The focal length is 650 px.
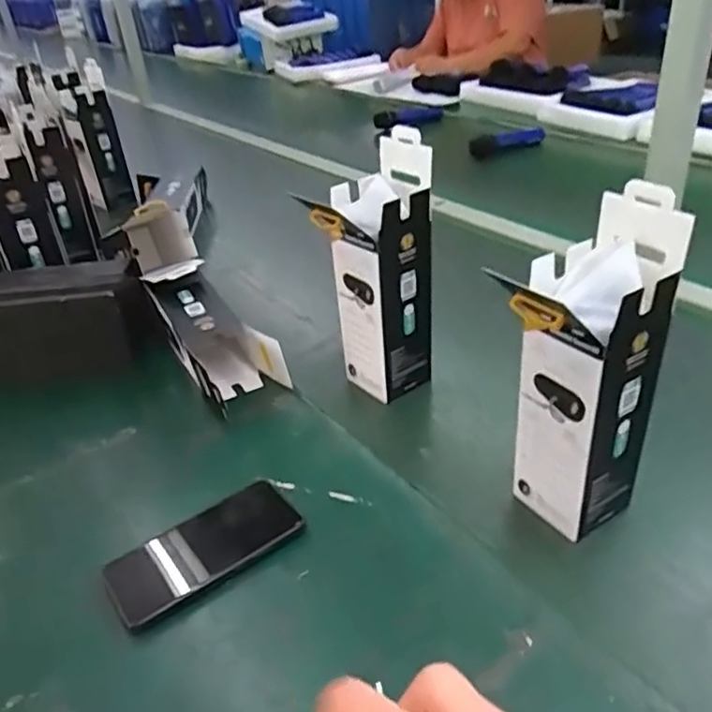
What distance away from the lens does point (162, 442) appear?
0.709m

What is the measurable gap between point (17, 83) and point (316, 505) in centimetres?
198.2

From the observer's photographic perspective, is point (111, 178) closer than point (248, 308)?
No

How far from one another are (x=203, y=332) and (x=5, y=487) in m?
0.262

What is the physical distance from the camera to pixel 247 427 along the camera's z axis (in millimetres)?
711

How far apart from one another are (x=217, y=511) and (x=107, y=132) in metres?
1.112

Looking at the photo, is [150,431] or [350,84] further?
[350,84]

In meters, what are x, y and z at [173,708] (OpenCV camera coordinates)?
(-0.128, 0.249, 0.456)

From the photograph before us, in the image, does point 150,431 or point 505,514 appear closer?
point 505,514

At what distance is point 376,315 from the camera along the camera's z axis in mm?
695

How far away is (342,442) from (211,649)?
0.240 m

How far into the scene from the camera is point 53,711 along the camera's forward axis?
0.459 meters

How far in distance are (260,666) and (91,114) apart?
51.21 inches

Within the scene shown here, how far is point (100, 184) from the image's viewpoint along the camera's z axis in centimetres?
141.7

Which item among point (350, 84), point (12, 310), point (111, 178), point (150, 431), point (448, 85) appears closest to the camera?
point (150, 431)

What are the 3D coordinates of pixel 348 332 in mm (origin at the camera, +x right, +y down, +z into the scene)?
(-9, -27, 725)

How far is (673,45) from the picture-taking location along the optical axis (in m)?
0.785

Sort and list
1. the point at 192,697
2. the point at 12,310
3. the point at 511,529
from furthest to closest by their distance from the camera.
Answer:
the point at 12,310 → the point at 511,529 → the point at 192,697

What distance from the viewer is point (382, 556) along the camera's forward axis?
1.807ft

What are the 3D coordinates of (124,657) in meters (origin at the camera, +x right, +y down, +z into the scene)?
(-0.178, 0.231, 0.497)

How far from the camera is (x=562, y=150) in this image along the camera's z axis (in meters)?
1.606

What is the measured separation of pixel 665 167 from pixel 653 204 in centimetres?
47.8

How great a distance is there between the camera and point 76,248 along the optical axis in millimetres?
1110
